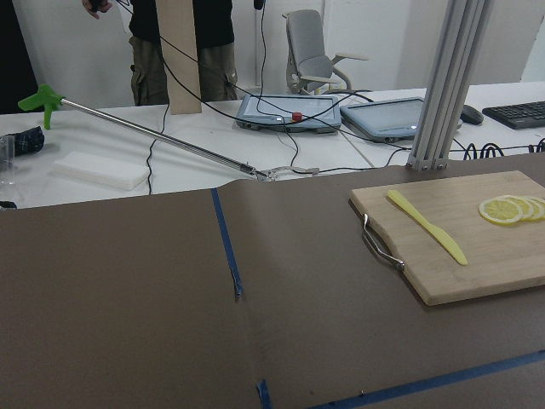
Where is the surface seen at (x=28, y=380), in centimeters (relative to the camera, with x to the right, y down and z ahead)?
(-23.5, 16.7, 37.8)

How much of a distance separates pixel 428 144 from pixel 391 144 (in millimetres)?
375

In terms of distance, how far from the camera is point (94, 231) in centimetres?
56.5

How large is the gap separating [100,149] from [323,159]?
21.94 inches

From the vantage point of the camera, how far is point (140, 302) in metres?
0.462

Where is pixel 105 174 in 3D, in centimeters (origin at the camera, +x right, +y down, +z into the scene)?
(-36.8, -7.1, 86.9)

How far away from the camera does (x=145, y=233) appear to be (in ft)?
1.858

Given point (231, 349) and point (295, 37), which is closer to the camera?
point (231, 349)

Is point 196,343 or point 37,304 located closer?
point 196,343

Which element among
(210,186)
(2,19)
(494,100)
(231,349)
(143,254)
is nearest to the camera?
(231,349)

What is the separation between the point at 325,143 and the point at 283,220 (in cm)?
50.8

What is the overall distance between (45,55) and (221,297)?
2.211m

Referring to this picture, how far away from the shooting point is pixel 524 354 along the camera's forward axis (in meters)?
0.417

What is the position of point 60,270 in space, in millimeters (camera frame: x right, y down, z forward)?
(-269, 81, 500)

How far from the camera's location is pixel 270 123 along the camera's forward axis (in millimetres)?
1084

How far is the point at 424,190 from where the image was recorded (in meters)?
0.644

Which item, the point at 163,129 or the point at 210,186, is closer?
the point at 210,186

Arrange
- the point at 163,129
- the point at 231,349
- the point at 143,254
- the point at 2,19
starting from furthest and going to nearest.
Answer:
the point at 2,19
the point at 163,129
the point at 143,254
the point at 231,349

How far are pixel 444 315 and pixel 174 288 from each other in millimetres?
320

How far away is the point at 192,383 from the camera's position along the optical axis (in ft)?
1.251

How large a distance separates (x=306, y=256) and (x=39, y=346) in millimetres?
324

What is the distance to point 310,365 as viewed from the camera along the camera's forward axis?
0.400 meters

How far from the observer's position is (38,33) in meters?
2.051
